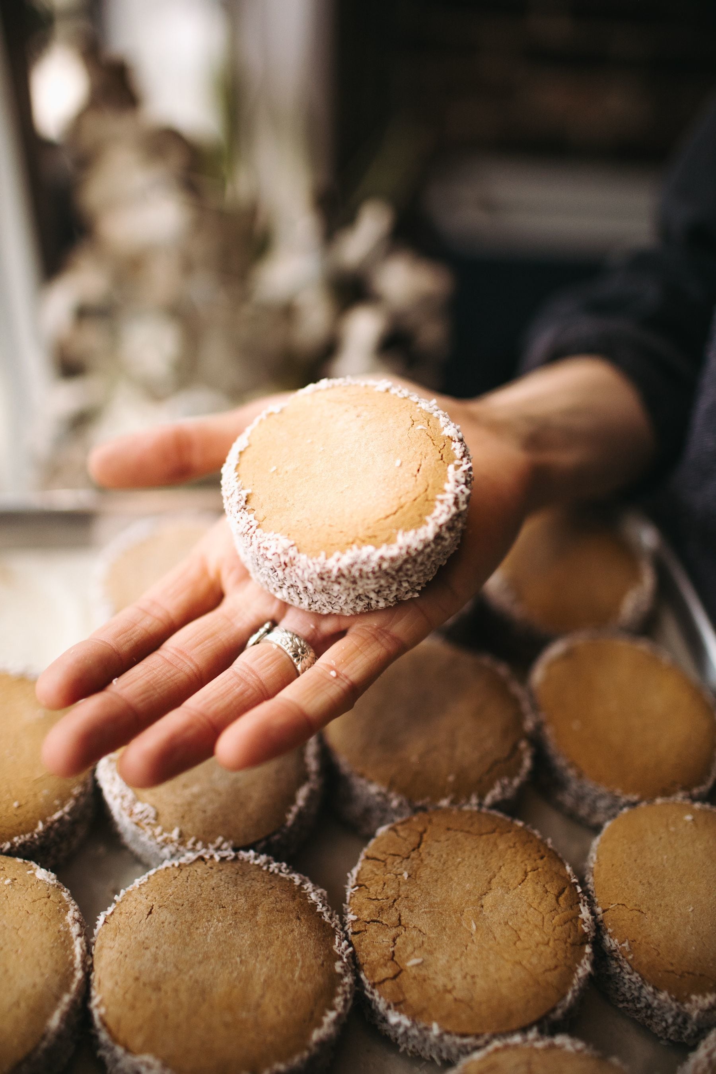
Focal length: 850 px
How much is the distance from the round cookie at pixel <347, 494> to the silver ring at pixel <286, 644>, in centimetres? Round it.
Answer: ~5cm
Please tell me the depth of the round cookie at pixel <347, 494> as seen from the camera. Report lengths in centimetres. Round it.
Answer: ~23cm
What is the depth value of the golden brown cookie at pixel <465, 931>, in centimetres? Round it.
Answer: ~23cm
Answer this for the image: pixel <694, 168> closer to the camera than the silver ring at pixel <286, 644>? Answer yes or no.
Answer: No
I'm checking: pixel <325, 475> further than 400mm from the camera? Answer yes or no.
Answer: No
